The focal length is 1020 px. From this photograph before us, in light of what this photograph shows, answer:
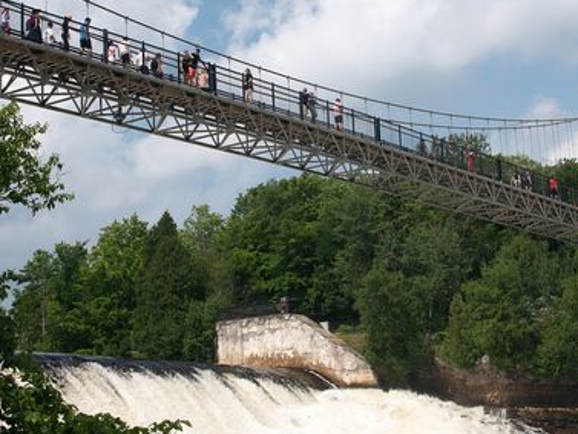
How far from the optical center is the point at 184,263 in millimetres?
51574

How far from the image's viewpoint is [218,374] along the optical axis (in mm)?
29872

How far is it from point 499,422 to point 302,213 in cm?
2818

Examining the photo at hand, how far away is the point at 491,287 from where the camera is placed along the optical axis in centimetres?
3795

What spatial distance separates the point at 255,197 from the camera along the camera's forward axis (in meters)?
65.4

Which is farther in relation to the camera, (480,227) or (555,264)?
(480,227)

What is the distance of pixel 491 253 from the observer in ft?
156

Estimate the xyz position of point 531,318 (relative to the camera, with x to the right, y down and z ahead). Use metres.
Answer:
(8.86, 3.68, 37.44)

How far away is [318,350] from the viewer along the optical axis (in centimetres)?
3834

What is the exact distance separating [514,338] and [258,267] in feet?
73.1

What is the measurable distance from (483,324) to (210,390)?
12.0 meters

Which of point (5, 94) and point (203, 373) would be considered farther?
point (203, 373)

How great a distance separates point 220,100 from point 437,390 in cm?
1664

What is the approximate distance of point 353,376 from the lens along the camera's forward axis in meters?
37.4

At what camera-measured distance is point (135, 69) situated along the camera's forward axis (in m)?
23.9

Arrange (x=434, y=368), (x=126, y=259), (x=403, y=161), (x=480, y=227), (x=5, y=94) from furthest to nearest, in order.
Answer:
(x=126, y=259) → (x=480, y=227) → (x=434, y=368) → (x=403, y=161) → (x=5, y=94)

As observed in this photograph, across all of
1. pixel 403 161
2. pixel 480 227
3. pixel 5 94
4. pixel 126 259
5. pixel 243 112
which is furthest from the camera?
pixel 126 259

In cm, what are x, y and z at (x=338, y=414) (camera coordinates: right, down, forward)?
(149, 596, 3129)

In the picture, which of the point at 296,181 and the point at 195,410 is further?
the point at 296,181

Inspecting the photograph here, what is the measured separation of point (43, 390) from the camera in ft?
31.6

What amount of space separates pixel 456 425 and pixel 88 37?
16.7 m

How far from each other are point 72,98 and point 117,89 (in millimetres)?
1108

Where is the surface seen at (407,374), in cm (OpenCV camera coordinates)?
(434, 577, 3778)
